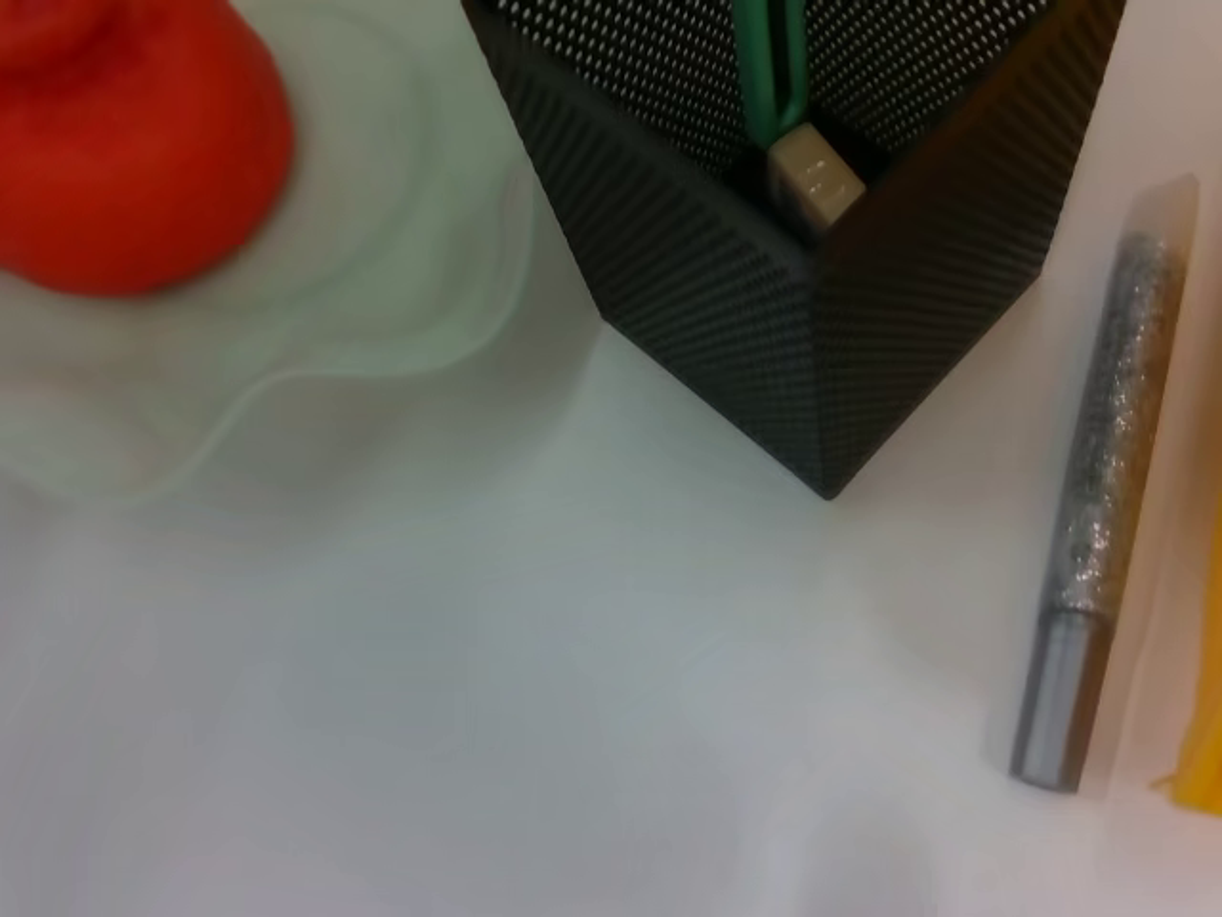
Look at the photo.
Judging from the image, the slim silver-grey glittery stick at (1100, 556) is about 135 millimeters long.
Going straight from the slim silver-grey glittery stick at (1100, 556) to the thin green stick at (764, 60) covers 118 millimeters.
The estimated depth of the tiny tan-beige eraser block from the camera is 248 millimeters.
